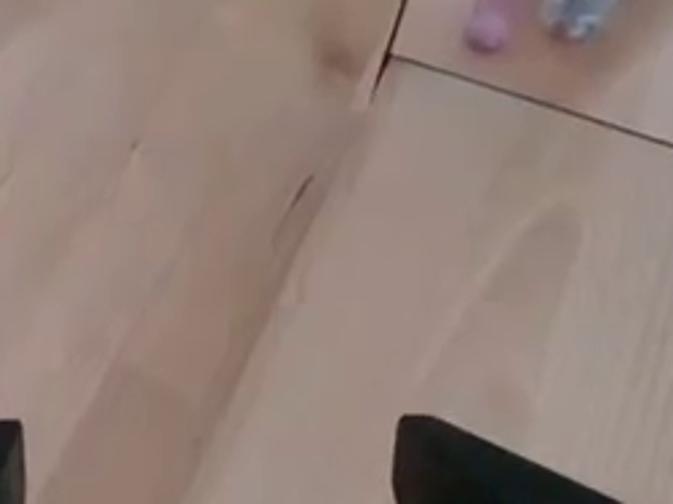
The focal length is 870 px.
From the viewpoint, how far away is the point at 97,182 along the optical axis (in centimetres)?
42.0

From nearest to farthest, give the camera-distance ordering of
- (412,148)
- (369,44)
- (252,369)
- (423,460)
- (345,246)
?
(423,460)
(252,369)
(345,246)
(412,148)
(369,44)

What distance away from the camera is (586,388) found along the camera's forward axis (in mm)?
349

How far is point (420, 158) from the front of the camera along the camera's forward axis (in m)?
0.401

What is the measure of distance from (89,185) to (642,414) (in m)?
0.262

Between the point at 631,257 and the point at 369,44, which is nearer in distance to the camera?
the point at 631,257

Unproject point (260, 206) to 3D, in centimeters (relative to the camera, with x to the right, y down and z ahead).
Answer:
(-3.9, -2.2, 42.7)

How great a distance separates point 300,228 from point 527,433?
14.8 centimetres

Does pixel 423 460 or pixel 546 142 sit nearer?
pixel 423 460

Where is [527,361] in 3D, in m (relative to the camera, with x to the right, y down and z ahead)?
(0.070, 0.043, 0.351)

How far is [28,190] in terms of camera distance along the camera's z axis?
41.0 cm

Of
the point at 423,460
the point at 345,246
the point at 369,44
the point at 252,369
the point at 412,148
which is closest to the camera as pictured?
the point at 423,460

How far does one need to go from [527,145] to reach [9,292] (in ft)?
0.800

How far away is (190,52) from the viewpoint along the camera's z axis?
0.478 metres

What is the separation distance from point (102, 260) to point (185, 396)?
80 millimetres

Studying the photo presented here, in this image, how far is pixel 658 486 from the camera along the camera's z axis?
0.331m

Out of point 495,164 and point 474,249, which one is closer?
point 474,249

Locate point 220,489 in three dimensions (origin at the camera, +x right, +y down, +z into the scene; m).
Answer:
(-0.042, 0.085, 0.300)

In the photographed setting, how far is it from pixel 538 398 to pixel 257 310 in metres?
0.125

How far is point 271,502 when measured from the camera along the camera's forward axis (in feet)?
0.986

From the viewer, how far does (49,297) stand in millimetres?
379

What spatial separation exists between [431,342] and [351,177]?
85 mm

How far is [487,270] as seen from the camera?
1.221 ft
